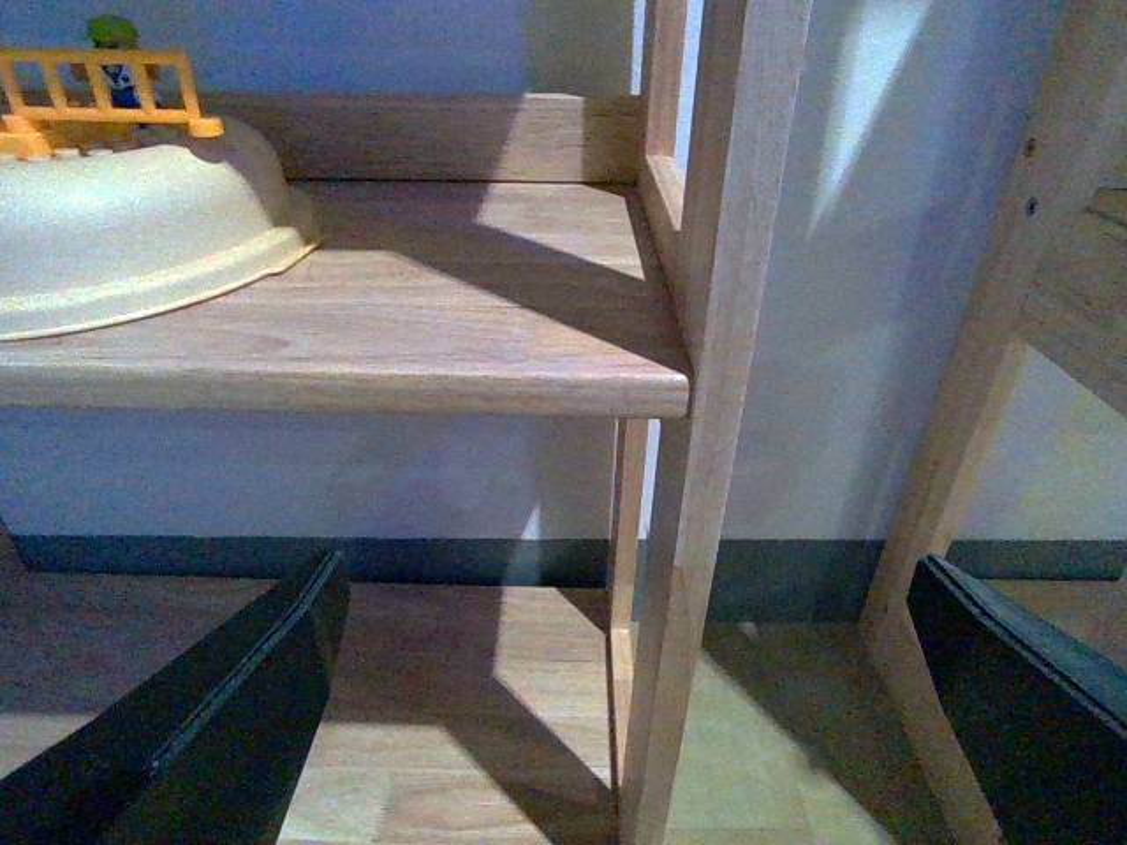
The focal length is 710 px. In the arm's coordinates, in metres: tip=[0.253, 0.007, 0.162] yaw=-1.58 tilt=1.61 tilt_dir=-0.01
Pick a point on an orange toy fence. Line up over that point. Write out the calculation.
Orange toy fence: pixel (97, 90)
Going straight down, the gripper lands at: (605, 781)
Error right in the picture ≈ -0.204 m
Error up in the picture ≈ 0.242 m
Picture right, in the arm's axes = (cos(yaw), sin(yaw)) = (cos(-1.58), sin(-1.58)) = (-0.009, -1.000)
Picture up, in the arm's axes = (-sin(yaw), cos(yaw)) = (1.000, -0.009)
Move = error right × picture right + error up × picture up = -0.204 × (-0.009, -1.000) + 0.242 × (1.000, -0.009) = (0.244, 0.202) m
New position = tip + move = (0.253, 0.007) + (0.244, 0.202) = (0.497, 0.209) m
Distance to move = √(0.244² + 0.202²) = 0.317 m
Lined up before the move (within 0.02 m)? 0.317 ≥ 0.02, so no
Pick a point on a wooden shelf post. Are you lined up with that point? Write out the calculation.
Wooden shelf post: pixel (705, 425)
Going straight down, the gripper lands at: (605, 781)
Error right in the picture ≈ 0.044 m
Error up in the picture ≈ 0.146 m
Picture right, in the arm's axes = (cos(yaw), sin(yaw)) = (cos(-1.58), sin(-1.58)) = (-0.009, -1.000)
Picture up, in the arm's axes = (-sin(yaw), cos(yaw)) = (1.000, -0.009)
Move = error right × picture right + error up × picture up = 0.044 × (-0.009, -1.000) + 0.146 × (1.000, -0.009) = (0.146, -0.045) m
New position = tip + move = (0.253, 0.007) + (0.146, -0.045) = (0.399, -0.038) m
Distance to move = √(0.146² + (-0.045)²) = 0.153 m
Lined up (within 0.02 m)? 0.153 ≥ 0.02, so no
